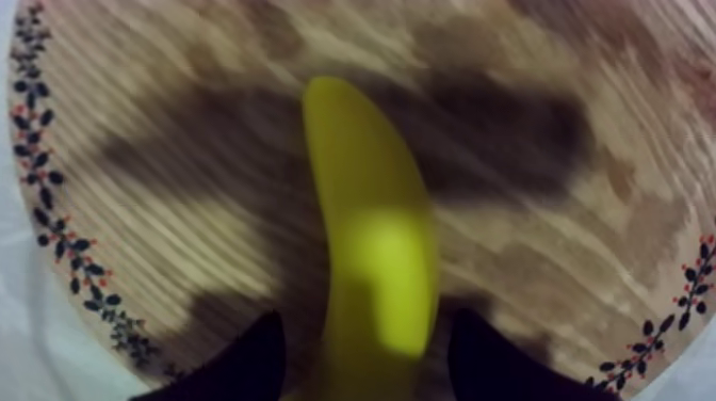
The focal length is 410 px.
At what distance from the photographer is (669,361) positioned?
0.17 meters

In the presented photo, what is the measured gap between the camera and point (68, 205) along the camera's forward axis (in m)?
0.15

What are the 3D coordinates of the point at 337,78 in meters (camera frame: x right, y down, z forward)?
(-0.007, -0.040, 0.128)

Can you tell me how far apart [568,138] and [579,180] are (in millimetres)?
17

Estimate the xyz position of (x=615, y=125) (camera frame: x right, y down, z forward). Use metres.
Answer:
(0.094, -0.029, 0.128)

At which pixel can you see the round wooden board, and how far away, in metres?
(160, 160), 0.140 metres

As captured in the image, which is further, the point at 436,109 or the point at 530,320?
the point at 530,320

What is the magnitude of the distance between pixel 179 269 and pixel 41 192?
0.263 ft

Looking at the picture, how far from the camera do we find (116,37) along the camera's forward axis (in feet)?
0.41

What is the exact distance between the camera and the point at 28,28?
4.80 inches

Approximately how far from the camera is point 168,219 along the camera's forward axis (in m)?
0.15

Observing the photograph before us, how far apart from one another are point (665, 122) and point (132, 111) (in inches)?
8.00

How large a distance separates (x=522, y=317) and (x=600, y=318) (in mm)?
41

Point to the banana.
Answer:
(373, 235)

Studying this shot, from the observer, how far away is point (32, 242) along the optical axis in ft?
0.52

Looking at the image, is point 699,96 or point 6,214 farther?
point 6,214

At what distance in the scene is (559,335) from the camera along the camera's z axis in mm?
160

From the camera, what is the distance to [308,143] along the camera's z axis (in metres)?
0.13
